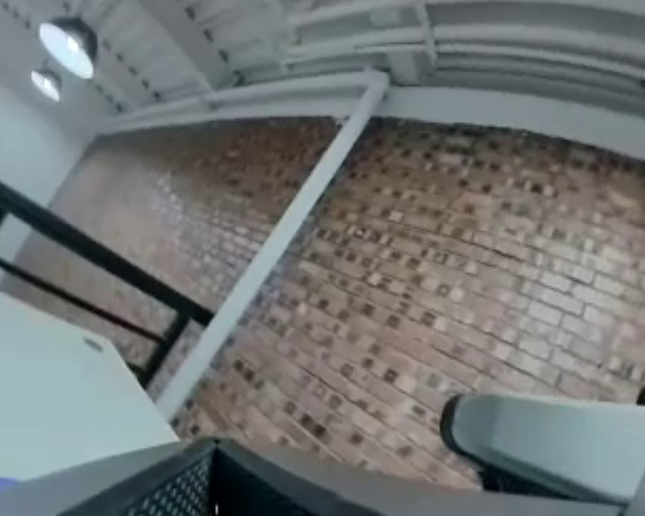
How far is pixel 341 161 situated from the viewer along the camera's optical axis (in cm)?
158.7

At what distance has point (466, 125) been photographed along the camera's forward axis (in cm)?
156.4

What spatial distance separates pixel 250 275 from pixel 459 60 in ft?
6.031

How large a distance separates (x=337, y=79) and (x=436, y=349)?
63.03 inches

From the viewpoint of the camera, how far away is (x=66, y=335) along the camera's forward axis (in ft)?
1.984

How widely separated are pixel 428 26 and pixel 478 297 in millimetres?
1198

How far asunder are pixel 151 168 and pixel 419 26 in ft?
8.492

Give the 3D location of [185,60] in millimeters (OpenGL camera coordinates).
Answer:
(-1144, 1873, -2548)

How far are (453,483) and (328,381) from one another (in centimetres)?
54.7

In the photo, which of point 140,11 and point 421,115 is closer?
point 421,115

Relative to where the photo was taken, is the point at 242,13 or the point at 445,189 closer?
the point at 445,189

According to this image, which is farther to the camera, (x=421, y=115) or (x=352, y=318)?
(x=421, y=115)

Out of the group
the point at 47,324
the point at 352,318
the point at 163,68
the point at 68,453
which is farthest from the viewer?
the point at 163,68

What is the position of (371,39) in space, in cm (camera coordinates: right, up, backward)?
(31.5, 115.5, -161.4)

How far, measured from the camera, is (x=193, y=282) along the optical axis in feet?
5.749

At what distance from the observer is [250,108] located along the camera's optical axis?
8.241 feet

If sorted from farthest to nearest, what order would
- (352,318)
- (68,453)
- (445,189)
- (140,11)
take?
(140,11), (445,189), (352,318), (68,453)

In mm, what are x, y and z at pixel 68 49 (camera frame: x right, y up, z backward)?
(-1621, 1541, -1567)

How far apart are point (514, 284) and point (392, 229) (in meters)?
0.530

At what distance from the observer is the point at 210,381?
136.1 centimetres

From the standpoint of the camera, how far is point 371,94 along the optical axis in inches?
65.84

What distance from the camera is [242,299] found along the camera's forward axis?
135.0cm

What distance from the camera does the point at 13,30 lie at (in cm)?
284.2
